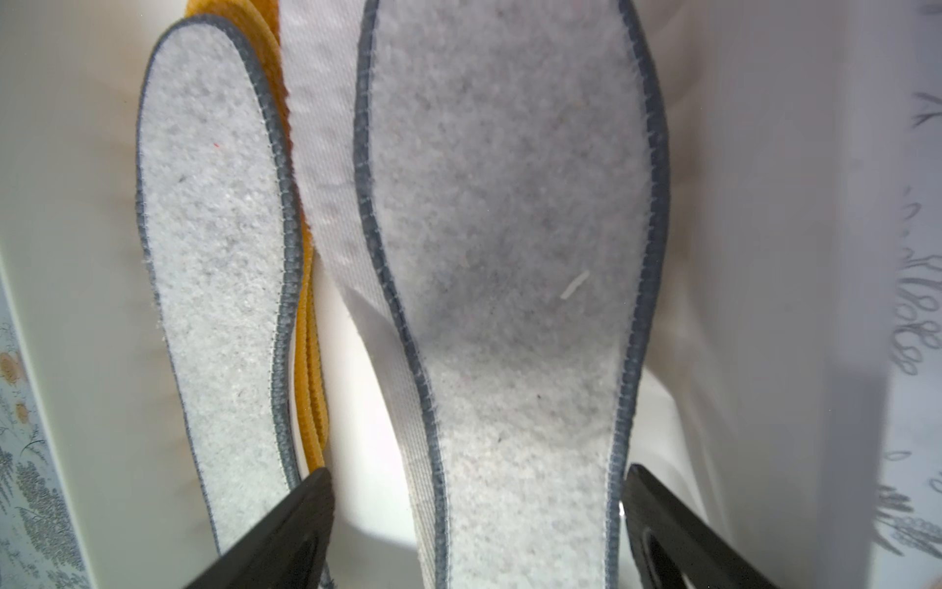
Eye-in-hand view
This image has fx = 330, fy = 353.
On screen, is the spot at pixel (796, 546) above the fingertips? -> No
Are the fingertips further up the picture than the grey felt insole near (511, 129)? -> No
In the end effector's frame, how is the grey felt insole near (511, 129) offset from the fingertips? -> 0.3 inches to the right; 3.4 inches up; 1.2 inches forward
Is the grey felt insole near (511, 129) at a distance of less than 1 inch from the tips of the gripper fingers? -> No
